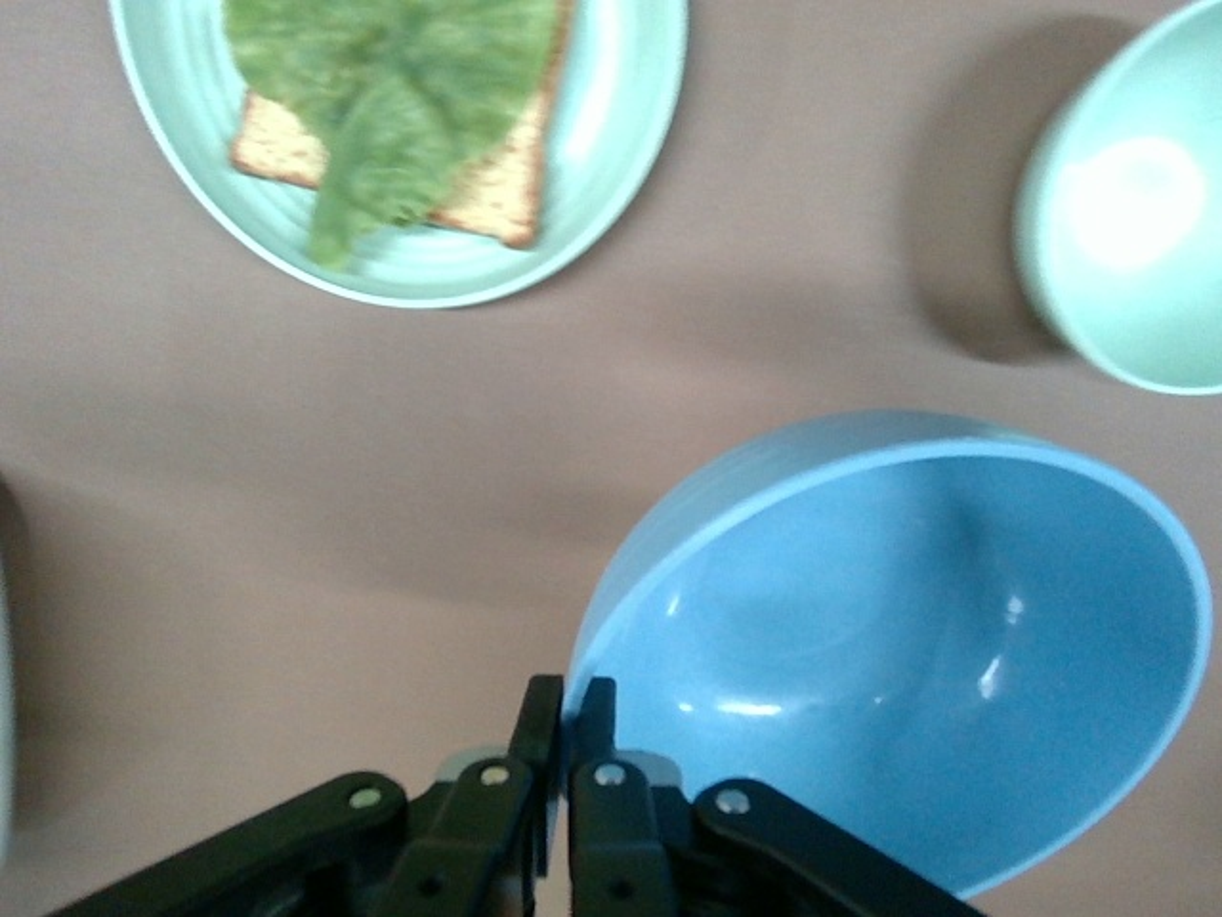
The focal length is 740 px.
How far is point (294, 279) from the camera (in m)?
0.310
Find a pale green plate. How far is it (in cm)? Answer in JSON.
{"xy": [631, 42], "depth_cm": 27.3}
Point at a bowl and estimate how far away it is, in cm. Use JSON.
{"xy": [909, 619], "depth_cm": 20.8}
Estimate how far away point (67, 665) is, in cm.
36.5
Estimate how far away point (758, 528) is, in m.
0.197
